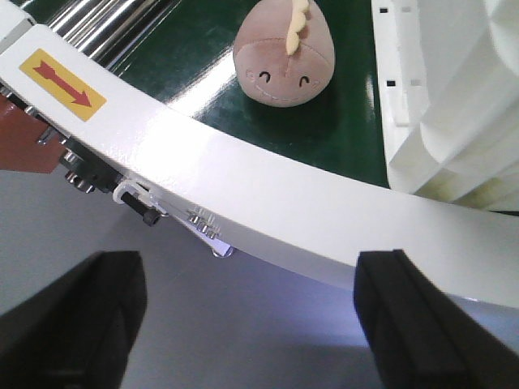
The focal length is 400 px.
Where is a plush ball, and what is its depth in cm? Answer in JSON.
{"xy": [284, 53], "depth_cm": 29.1}
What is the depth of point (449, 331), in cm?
7.7
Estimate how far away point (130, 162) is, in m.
0.307
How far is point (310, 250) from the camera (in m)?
0.270
